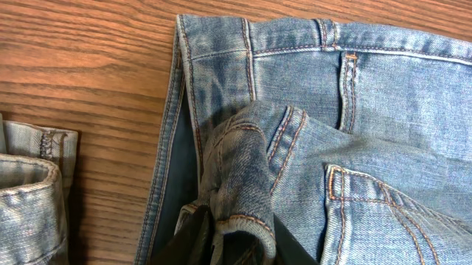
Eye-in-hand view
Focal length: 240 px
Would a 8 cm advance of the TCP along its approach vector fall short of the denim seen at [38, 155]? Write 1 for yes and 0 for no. 0
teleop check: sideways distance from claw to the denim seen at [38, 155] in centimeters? Left 11.3 cm.
